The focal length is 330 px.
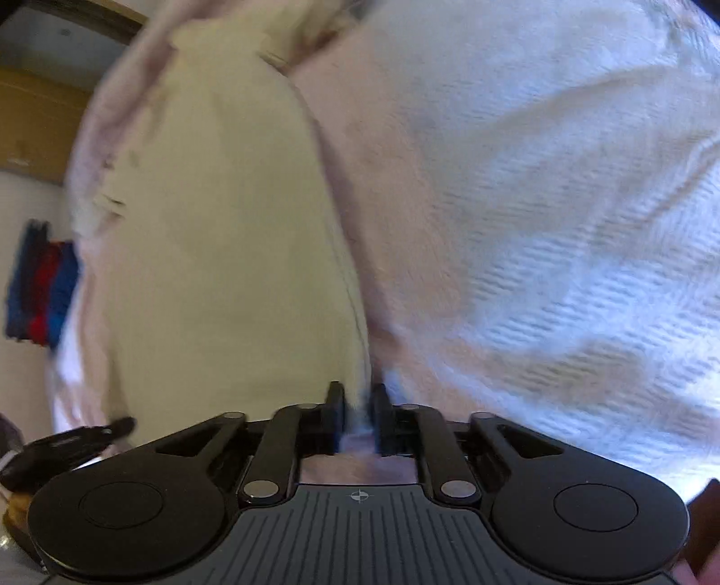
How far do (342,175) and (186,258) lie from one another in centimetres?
15.3

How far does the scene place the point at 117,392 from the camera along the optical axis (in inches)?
13.82

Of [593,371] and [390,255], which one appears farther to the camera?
[390,255]

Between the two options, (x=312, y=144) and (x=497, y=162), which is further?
(x=312, y=144)

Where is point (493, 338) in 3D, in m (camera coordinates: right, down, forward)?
(0.066, 0.013, 0.159)

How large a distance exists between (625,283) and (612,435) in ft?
0.237

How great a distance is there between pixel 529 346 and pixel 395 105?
0.575 ft

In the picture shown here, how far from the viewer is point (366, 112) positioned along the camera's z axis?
0.209 metres

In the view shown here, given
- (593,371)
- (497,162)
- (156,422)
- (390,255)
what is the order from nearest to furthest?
(593,371) < (497,162) < (390,255) < (156,422)

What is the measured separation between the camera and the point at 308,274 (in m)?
0.185

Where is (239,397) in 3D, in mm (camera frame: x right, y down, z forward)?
(-79, 55, 202)

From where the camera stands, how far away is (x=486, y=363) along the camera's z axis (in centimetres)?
15.9

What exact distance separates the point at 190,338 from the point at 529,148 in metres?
0.264

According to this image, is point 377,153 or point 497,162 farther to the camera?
point 377,153

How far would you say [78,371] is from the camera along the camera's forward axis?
1.506 feet

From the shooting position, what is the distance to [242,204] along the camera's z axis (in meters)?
0.221

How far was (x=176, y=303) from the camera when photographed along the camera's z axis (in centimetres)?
25.4

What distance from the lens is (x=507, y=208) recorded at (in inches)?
6.07

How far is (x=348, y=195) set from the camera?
200 mm

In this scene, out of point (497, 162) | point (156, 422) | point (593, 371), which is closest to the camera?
point (593, 371)

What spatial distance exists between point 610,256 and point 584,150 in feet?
0.191

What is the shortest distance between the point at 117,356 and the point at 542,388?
466 millimetres

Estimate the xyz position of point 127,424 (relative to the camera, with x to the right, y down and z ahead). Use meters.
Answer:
(-0.283, 0.135, 0.314)
